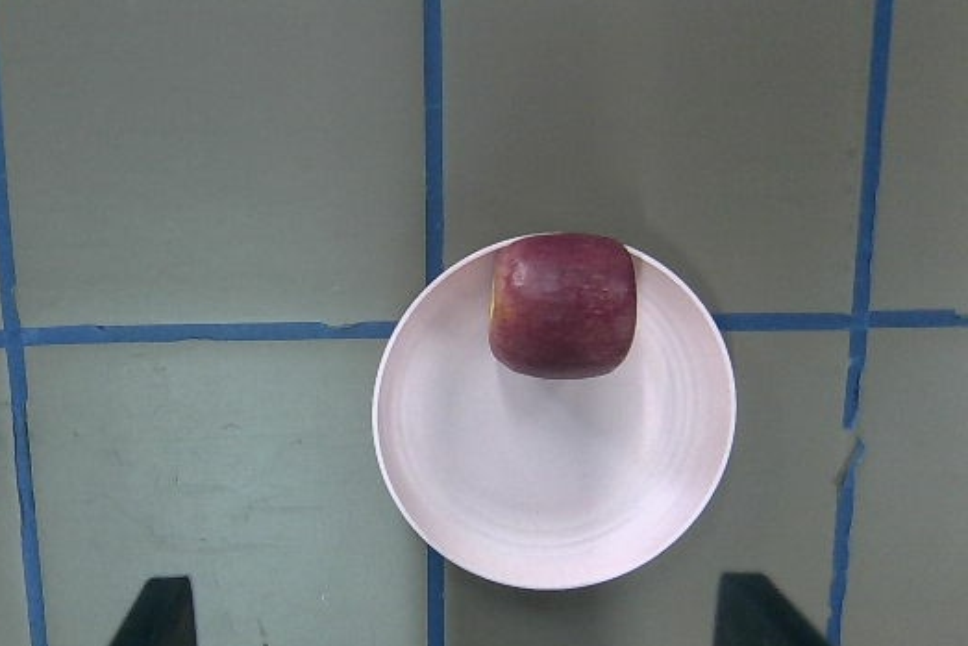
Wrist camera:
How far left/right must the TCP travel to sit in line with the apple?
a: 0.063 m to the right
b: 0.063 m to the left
a: 0.063 m to the right
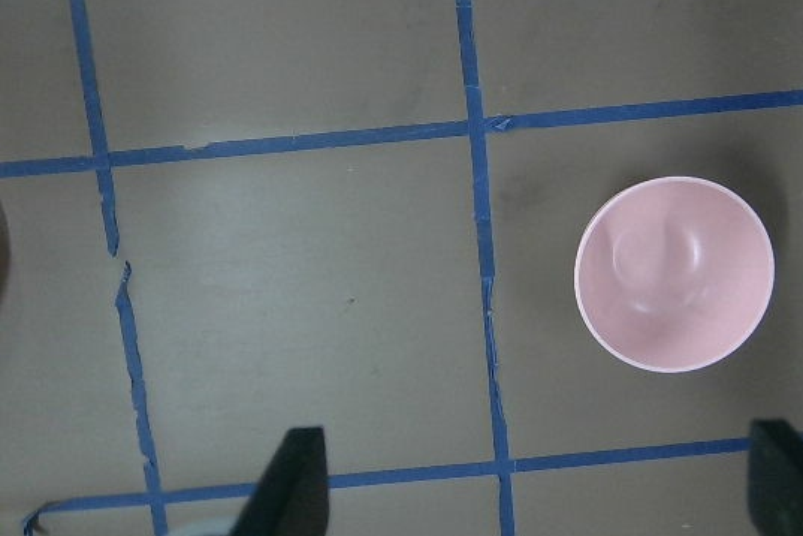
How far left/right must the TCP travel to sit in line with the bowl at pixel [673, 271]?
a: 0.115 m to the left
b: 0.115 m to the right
b: 0.115 m to the right
